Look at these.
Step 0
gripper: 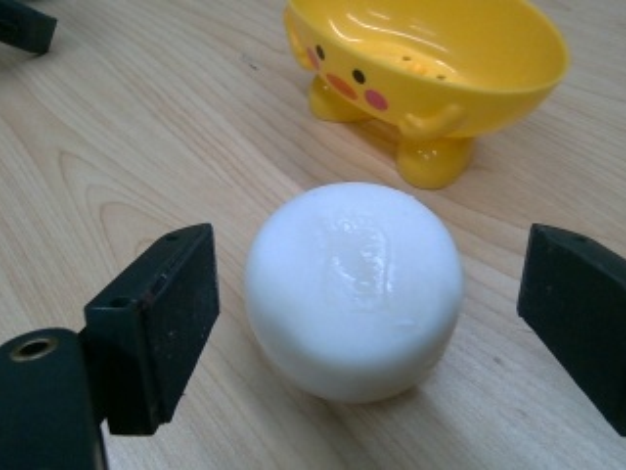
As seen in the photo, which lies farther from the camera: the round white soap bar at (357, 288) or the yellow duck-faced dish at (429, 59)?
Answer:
The yellow duck-faced dish.
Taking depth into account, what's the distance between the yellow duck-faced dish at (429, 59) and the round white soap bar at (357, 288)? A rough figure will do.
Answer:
Around 13 centimeters.
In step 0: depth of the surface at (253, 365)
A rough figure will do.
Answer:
Around 14 centimeters.
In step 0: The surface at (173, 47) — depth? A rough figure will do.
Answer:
Around 26 centimeters.
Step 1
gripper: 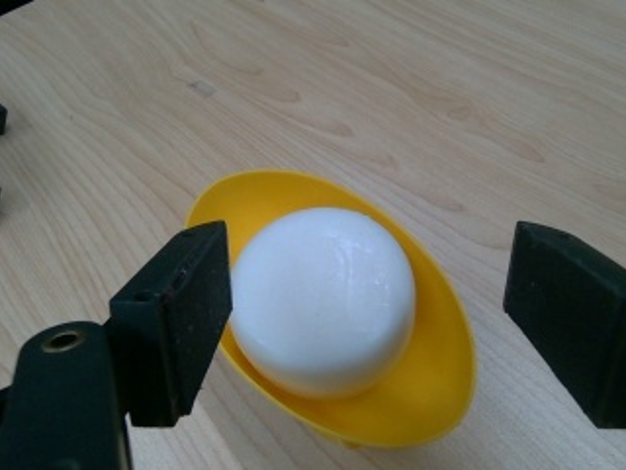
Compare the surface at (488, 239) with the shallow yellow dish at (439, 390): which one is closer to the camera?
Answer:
The shallow yellow dish at (439, 390).
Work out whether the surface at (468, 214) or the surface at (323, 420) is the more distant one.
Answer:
The surface at (468, 214).
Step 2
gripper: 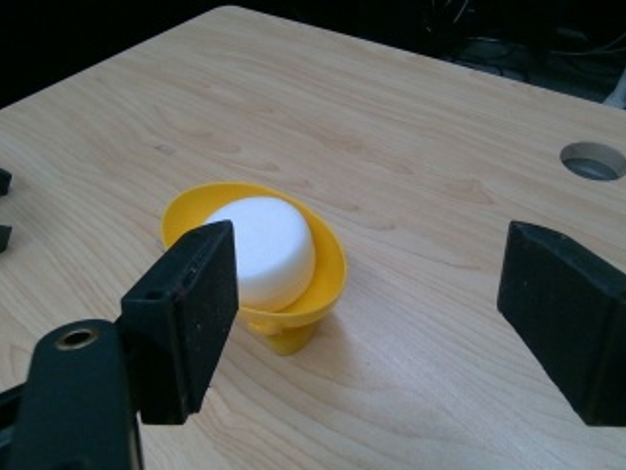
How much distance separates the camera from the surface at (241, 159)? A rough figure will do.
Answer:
Around 38 centimeters.
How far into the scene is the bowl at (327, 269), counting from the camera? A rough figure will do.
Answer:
Around 23 centimeters.
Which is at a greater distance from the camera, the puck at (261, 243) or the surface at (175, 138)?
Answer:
The surface at (175, 138).
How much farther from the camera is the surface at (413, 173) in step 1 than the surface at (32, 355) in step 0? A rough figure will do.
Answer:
18 centimeters.
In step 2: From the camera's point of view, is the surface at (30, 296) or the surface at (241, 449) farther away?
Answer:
The surface at (30, 296).
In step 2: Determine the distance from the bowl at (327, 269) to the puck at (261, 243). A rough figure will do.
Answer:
Around 4 centimeters.
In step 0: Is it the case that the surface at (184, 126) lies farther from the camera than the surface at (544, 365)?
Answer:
Yes.
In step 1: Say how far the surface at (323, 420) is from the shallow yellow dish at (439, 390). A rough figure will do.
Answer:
Around 4 centimeters.
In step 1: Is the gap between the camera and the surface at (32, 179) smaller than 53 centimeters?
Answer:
Yes.
